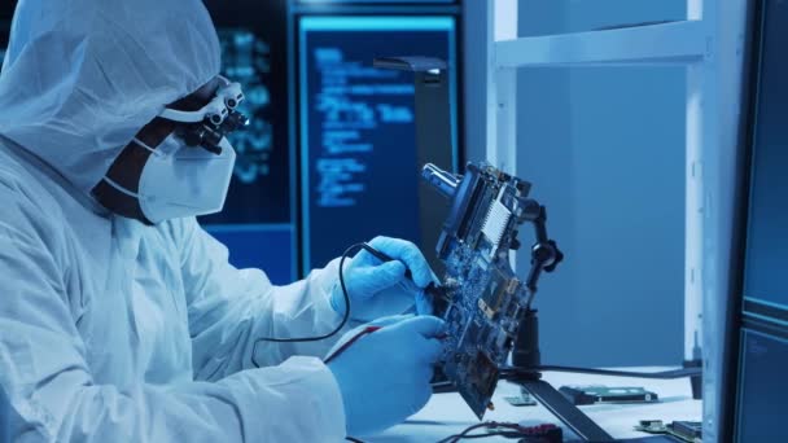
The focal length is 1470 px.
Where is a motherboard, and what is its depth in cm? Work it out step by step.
Pixel: (485, 275)
Edges: (477, 415), (490, 166)
Apparent size = √((490 − 477)² + (415 − 166)²) = 249 px
True size ≈ 25.4 cm
Depth = focal length × true size ÷ apparent size = 1470 × 25.4 ÷ 249 = 150.0 cm
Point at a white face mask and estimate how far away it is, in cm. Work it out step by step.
Pixel: (183, 180)
Edges: (121, 191), (233, 165)
Apparent size = √((233 − 121)² + (191 − 165)²) = 115 px
True size ≈ 12.4 cm
Depth = focal length × true size ÷ apparent size = 1470 × 12.4 ÷ 115 = 158.5 cm
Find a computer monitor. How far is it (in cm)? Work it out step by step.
Pixel: (363, 128)
Edges: (337, 255), (379, 14)
Apparent size = √((379 − 337)² + (255 − 14)²) = 245 px
True size ≈ 48.2 cm
Depth = focal length × true size ÷ apparent size = 1470 × 48.2 ÷ 245 = 289.2 cm
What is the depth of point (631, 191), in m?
2.73
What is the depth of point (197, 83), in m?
1.56
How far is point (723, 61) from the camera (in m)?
1.29
